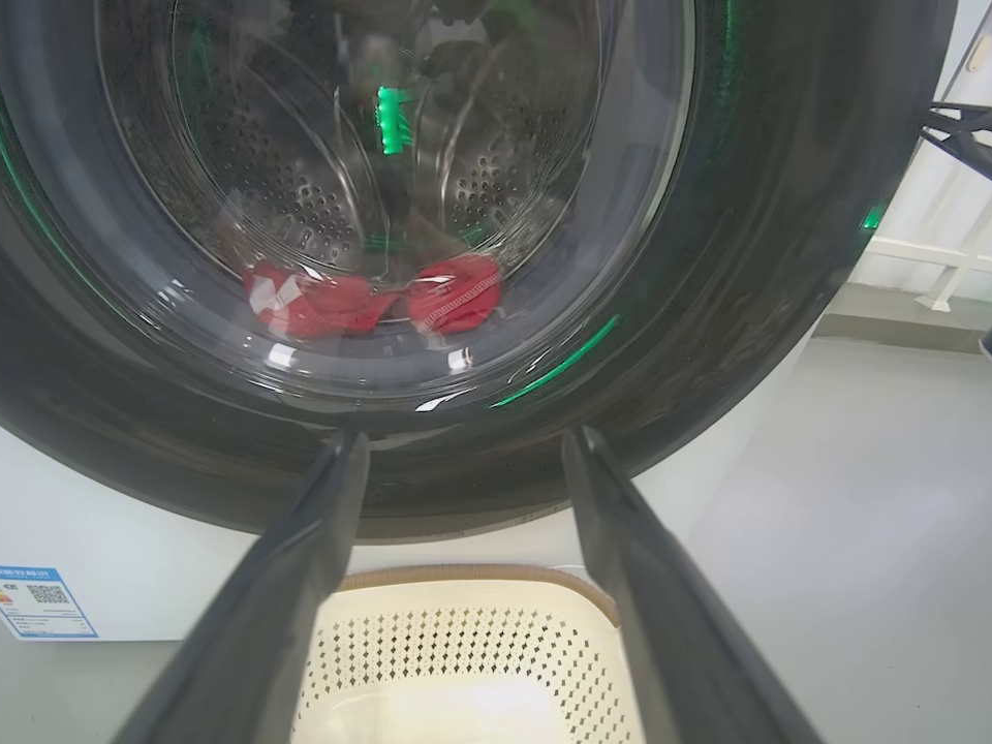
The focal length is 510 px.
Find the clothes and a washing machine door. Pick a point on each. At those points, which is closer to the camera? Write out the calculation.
Clothes: at (456, 296), depth ≈ 36.2 cm
Washing machine door: at (733, 311), depth ≈ 29.2 cm
Depths: 29.2 < 36.2
Closer to the camera: washing machine door
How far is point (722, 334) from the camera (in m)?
0.299
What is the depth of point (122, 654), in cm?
44.5
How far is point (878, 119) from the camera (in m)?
0.216
